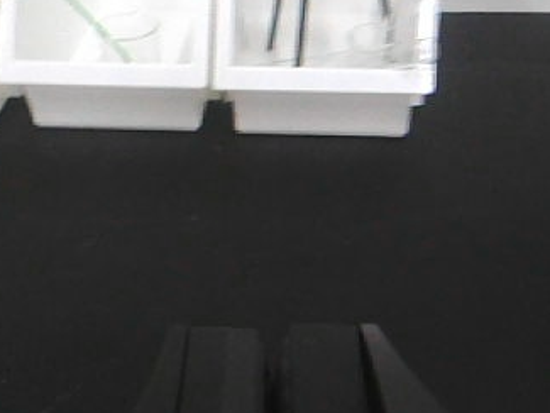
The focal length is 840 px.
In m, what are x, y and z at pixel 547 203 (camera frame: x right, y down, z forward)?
(0.183, -0.002, 0.561)

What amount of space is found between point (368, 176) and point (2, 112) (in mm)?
293

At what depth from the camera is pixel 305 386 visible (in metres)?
0.101

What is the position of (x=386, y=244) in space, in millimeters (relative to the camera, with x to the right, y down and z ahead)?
(71, 24, 530)

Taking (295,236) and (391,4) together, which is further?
(391,4)

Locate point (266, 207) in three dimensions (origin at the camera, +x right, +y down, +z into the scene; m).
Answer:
(-0.006, 0.001, 0.561)

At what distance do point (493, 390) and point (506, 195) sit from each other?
16.8 centimetres

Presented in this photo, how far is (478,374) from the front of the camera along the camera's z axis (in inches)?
17.69

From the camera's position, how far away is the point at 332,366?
0.106m

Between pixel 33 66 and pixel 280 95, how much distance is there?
0.575 feet

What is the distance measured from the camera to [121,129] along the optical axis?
0.635 meters

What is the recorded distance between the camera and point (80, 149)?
0.615 m

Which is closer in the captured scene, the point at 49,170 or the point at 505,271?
the point at 505,271

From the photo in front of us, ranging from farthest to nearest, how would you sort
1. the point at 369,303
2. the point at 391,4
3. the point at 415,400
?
the point at 391,4 > the point at 369,303 > the point at 415,400

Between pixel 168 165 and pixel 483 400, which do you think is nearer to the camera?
pixel 483 400

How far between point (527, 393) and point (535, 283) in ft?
0.276

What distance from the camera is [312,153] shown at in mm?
608

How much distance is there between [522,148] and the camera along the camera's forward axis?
2.005 feet

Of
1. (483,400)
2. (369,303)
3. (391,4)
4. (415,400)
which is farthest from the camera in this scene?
(391,4)

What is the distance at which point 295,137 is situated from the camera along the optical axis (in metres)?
0.623

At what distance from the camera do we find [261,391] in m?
0.099

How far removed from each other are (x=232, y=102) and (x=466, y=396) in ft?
0.907

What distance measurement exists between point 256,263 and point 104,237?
102 millimetres
